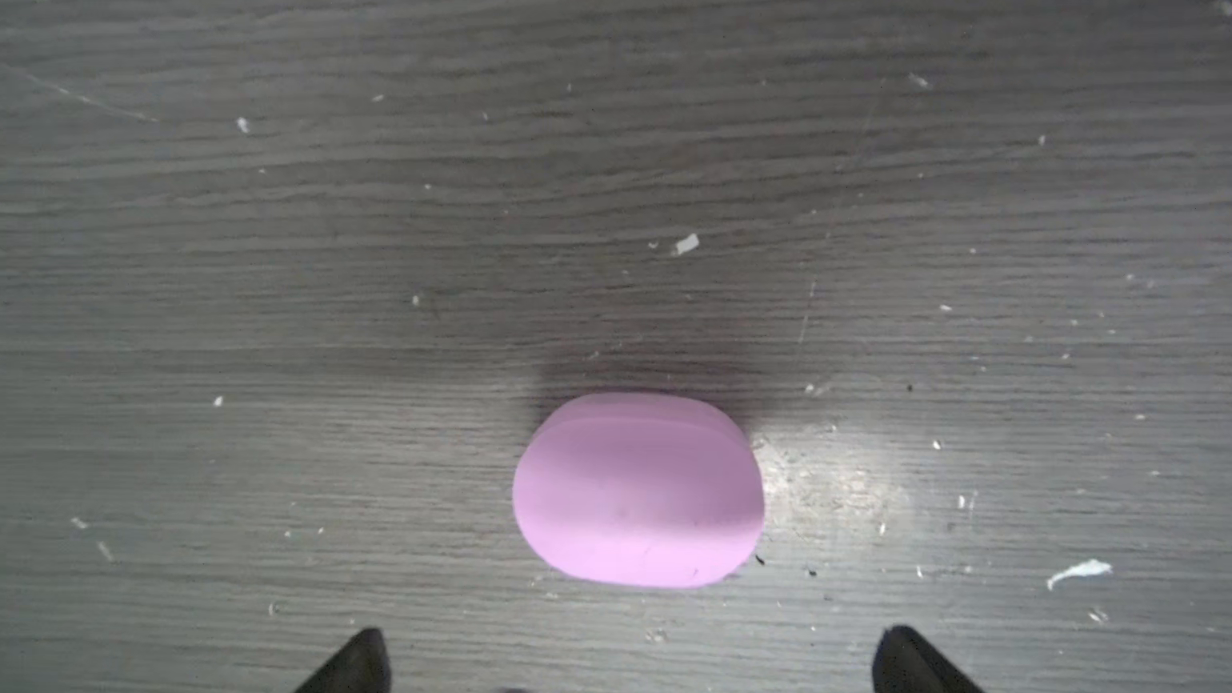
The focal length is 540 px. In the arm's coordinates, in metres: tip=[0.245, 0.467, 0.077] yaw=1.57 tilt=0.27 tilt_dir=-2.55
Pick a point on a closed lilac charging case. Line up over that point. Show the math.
Closed lilac charging case: pixel (638, 489)
Going straight down, the gripper lands at: (656, 547)
Error right in the picture ≈ -0.004 m
Error up in the picture ≈ 0.014 m
Picture right, in the arm's axes = (cos(yaw), sin(yaw)) = (cos(1.57), sin(1.57)) = (0.001, 1.000)
Picture up, in the arm's axes = (-sin(yaw), cos(yaw)) = (-1.000, 0.001)
Move = error right × picture right + error up × picture up = -0.004 × (0.001, 1.000) + 0.014 × (-1.000, 0.001) = (-0.014, -0.004) m
New position = tip + move = (0.245, 0.467) + (-0.014, -0.004) = (0.231, 0.463) m
Distance to move = √((-0.014)² + (-0.004)²) = 0.015 m
Already lined up (within 0.02 m)? 0.015 < 0.02, so yes
